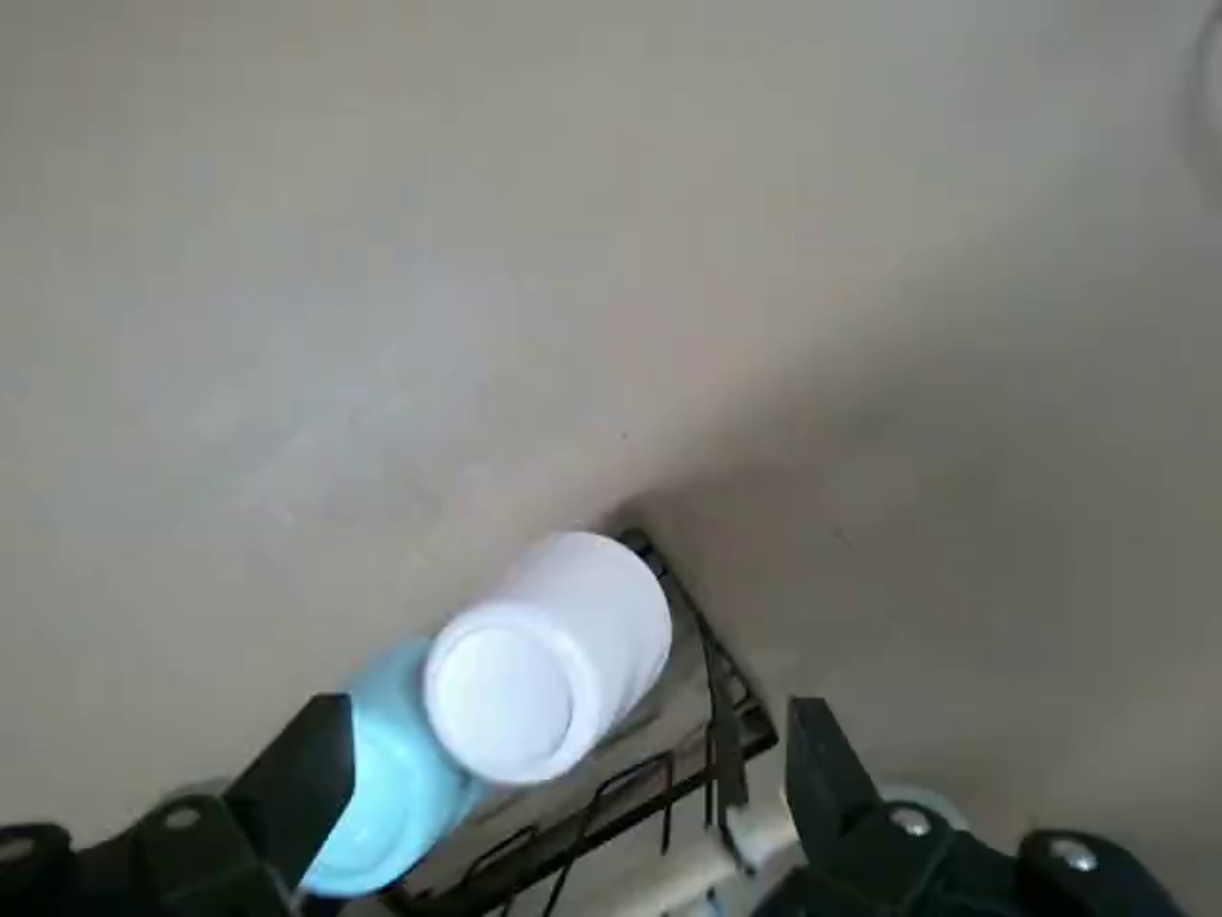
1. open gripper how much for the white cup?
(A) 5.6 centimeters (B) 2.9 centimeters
A
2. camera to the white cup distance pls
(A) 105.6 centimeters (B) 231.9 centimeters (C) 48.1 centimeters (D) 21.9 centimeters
D
